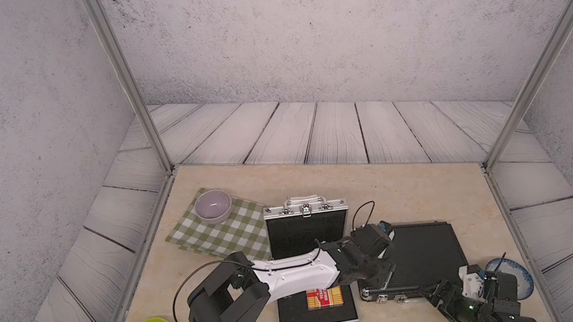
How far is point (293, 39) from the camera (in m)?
0.928
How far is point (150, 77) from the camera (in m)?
1.004
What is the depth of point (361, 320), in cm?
86.8
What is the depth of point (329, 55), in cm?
96.2
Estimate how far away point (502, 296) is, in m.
0.675
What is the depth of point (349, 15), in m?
0.881
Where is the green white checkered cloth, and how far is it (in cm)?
(246, 230), 105.2 cm
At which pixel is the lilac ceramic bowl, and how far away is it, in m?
(212, 207), 1.081 m
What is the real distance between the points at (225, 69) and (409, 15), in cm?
52.6
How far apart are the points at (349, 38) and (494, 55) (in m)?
0.415
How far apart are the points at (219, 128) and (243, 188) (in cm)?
21.9
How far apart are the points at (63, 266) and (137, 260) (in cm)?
30.6
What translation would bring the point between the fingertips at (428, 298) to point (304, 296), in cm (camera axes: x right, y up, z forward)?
-31.9, -0.1, 1.9
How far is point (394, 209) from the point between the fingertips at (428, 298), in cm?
32.8
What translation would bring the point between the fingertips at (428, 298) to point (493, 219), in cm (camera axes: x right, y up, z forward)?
28.0, 18.3, 21.5
